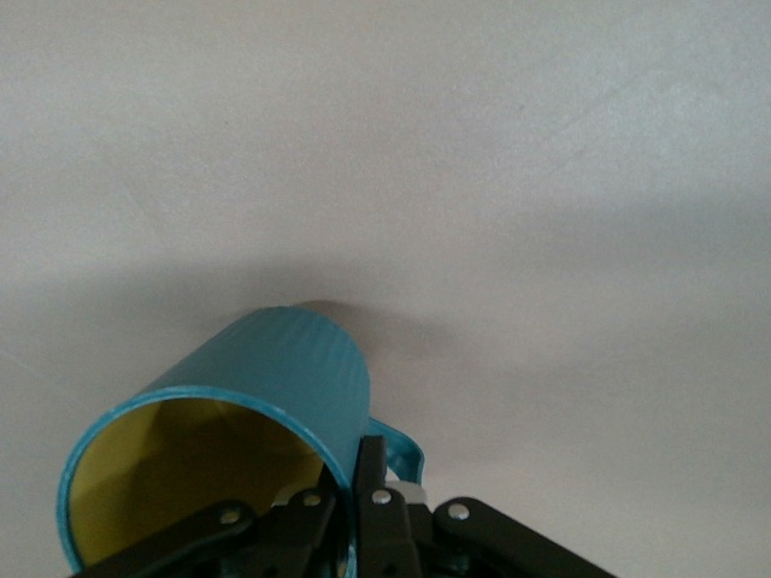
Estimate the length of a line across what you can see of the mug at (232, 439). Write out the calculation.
Actual span: about 12.2 cm
Endpoints: (81, 437), (414, 443)
Apparent span = sqrt((414 - 81)^2 + (443 - 437)^2) = 333 px
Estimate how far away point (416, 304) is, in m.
0.223
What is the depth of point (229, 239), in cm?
21.8
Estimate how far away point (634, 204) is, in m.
0.210
